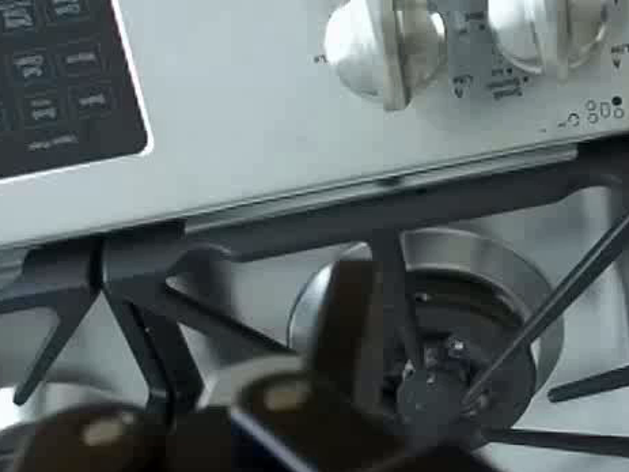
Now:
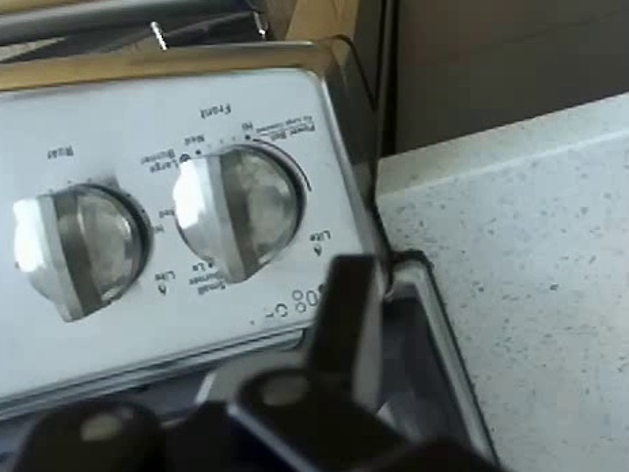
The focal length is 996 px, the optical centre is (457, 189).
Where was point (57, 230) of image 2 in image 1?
[391, 18]
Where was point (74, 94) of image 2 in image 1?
out of view
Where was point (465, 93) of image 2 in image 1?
out of view
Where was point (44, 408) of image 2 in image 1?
[317, 207]
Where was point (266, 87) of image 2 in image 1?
out of view
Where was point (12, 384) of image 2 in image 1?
[294, 179]
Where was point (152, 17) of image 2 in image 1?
out of view
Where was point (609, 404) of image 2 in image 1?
out of view
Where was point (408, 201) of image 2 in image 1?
out of view
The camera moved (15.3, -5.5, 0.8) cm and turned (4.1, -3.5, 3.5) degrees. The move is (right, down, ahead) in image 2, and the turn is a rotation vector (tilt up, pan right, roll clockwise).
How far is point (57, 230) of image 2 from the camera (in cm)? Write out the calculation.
Same point in image 1: (391, 18)
Lens distortion: small
Corrected for the turn = (391, 18) rotated by (-4.1, 3.5, -3.5) degrees = (444, 93)
Disparity in x = 444 - 57 = 387 px
Pixels from centre = 444 - 457 = -13 px
Depth = (focal length · move right - pixels from centre · move ahead) / disparity = (996 · 15.3 - (-13) · 0.8) / 387 = (15238.8 - (-10.4)) / 387 = 15249.2 / 387 = 39.4 cm
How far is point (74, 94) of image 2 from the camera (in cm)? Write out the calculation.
Same point in image 1: out of view, so can't triangulate
Depth ≈ 42.0 cm
